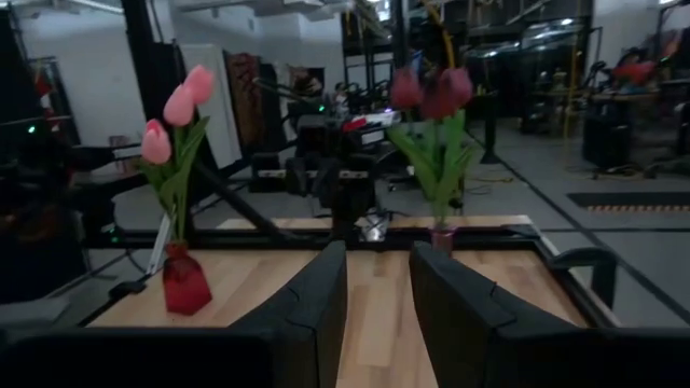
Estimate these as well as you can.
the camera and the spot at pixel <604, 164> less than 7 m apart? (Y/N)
Y
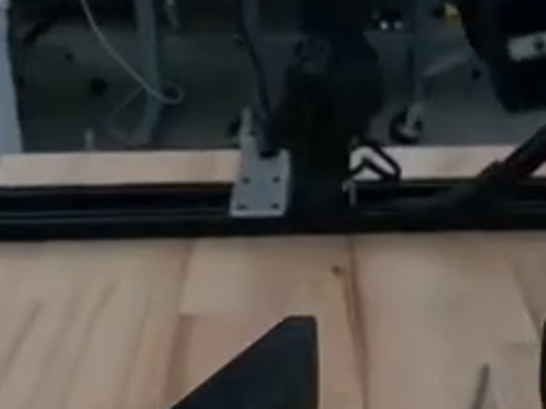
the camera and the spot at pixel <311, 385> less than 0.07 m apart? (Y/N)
N
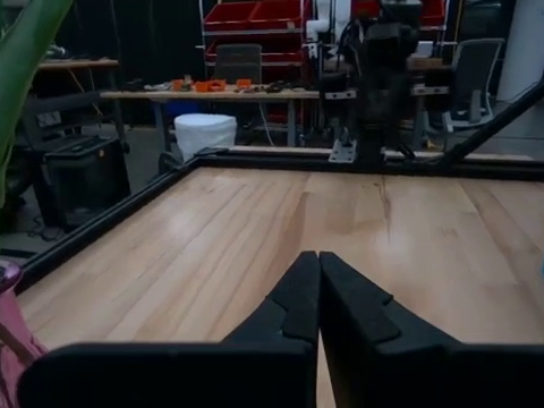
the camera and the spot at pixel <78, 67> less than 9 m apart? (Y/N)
Y
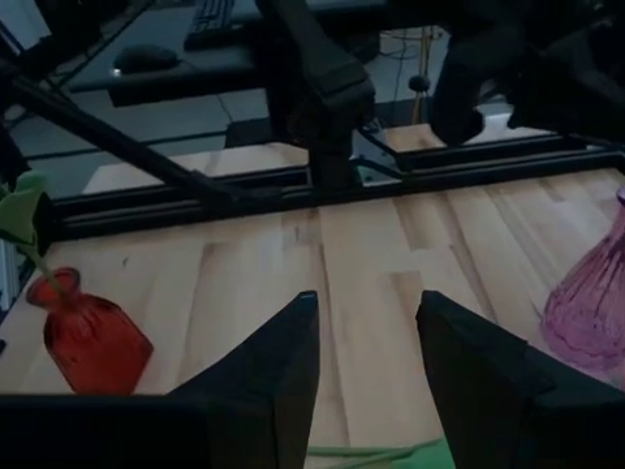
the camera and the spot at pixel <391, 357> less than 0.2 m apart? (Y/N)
N
